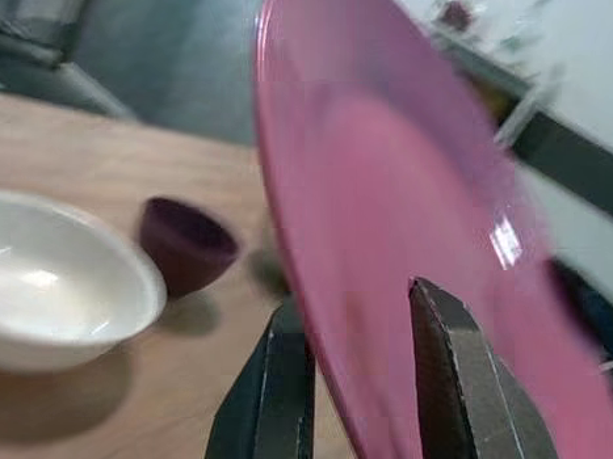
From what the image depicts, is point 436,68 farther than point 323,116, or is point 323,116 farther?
point 436,68

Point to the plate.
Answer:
(402,308)

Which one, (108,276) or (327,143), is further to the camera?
(108,276)

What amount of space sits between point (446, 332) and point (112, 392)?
29.2 centimetres

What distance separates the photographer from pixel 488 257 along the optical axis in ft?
0.704

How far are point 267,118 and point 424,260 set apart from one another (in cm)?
9.7

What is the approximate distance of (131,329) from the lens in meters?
0.333

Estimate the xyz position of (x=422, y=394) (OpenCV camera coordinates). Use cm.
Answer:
(1.9, 2.7, 8.7)

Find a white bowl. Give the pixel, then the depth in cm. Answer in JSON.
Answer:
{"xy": [17, 273], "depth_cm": 35.9}

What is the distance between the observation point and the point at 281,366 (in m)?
0.078

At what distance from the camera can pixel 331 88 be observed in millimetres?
152

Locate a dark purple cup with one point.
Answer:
(189, 241)

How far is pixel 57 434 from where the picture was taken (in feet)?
0.918

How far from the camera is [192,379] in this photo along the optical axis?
377mm

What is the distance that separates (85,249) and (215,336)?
0.124 meters

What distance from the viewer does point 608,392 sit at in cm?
21.2

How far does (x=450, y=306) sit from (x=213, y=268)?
36.5 cm

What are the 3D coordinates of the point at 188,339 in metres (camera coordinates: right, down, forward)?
(-0.092, 0.085, 0.415)

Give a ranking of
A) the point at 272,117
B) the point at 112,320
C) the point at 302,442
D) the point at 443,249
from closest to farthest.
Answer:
1. the point at 302,442
2. the point at 272,117
3. the point at 443,249
4. the point at 112,320

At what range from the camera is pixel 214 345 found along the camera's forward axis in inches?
16.88
